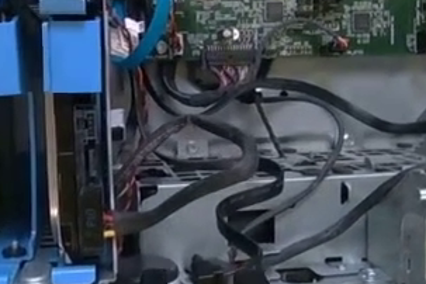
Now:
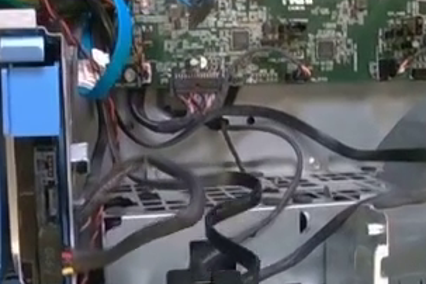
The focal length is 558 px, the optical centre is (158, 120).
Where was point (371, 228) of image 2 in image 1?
[423, 193]
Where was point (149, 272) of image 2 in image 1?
[185, 240]
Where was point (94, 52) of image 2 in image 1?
[127, 21]
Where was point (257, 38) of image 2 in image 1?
[292, 9]
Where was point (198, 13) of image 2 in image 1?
out of view
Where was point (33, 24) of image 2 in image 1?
out of view
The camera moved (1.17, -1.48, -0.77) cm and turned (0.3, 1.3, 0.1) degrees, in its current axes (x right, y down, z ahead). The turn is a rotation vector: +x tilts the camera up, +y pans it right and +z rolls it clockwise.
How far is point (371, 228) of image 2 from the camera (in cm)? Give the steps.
Match in image 1: (423, 193)
Lens distortion: small
With the camera's turn undone = (423, 193) rotated by (-0.3, -1.3, -0.1) degrees = (408, 195)
Disparity in x = 408 - 371 = 37 px
Pixels from centre = 408 - 158 = 250 px
Depth = (focal length * move right - pixels from centre * move ahead) / disparity = (558 * 1.17 - 250 * (-0.77)) / 37 = (652.86 - (-192.5)) / 37 = 845.36 / 37 = 22.8 cm
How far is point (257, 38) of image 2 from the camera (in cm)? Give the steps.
Match in image 1: (292, 9)
Lens distortion: small
With the camera's turn undone = (292, 9) rotated by (-0.3, -1.3, -0.1) degrees = (278, 12)
Disparity in y = 12 - 38 = -26 px
Pixels from centre = 12 - 120 = -108 px
Depth = (focal length * move down - pixels from centre * move ahead) / disparity = (558 * (-1.48) - (-108) * (-0.77)) / (-26) = (-825.84 - 83.16) / (-26) = -909 / (-26) = 35.0 cm
